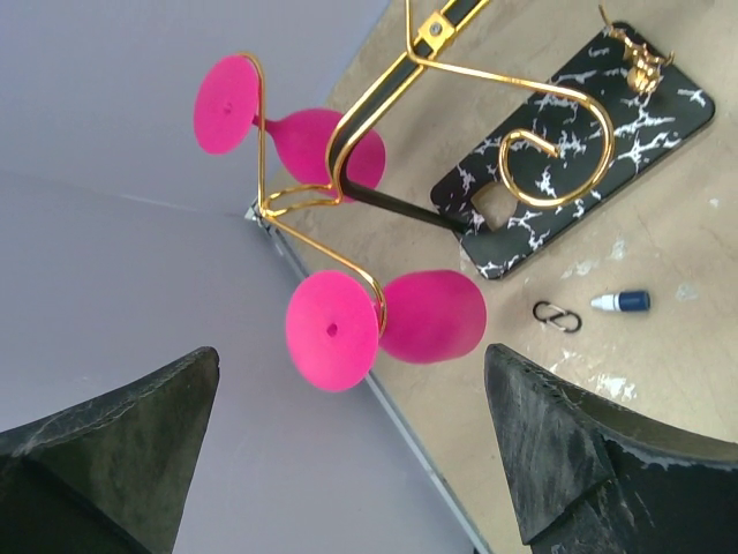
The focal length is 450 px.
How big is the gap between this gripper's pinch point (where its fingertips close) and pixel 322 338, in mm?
142

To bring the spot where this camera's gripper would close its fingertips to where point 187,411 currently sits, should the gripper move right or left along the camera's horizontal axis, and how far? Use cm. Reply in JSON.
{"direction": "left", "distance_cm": 4.3}

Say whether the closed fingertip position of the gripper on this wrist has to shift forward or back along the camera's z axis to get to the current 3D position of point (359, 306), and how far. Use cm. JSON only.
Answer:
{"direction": "forward", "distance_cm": 12.2}

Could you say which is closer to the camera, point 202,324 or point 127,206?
point 202,324

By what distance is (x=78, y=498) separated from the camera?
7.7 cm

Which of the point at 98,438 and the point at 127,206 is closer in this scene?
the point at 98,438

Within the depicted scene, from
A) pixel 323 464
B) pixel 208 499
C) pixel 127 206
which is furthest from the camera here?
pixel 127 206

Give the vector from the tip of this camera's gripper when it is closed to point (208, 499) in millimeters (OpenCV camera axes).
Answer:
(-144, 175, 259)

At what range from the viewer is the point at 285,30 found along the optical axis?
592 mm

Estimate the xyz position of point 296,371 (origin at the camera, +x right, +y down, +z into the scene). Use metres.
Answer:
(-0.105, 0.122, 0.607)

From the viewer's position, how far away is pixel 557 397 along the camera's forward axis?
0.317 feet

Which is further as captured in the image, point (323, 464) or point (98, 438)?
point (323, 464)

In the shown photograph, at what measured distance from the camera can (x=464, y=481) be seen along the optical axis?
53.7cm

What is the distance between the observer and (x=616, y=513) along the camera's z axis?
0.071 meters

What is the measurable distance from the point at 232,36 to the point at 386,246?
13.03 inches

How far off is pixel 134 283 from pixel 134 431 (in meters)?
0.503

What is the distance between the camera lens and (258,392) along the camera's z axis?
539 millimetres

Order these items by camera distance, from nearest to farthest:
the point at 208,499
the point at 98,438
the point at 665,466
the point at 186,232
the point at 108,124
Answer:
the point at 665,466, the point at 98,438, the point at 208,499, the point at 108,124, the point at 186,232

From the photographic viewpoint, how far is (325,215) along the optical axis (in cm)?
68.2

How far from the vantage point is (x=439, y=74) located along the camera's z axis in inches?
22.50

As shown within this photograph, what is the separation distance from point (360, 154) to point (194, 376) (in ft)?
1.098

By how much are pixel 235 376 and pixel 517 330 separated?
0.333 meters

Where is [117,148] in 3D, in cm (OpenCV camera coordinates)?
(-33.8, -17.4, 58.3)

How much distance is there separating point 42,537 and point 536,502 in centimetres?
9.7

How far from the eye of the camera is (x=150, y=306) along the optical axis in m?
0.527

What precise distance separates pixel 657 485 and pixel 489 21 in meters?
0.591

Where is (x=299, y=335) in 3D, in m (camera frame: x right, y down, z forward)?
(-0.050, 0.036, 0.296)
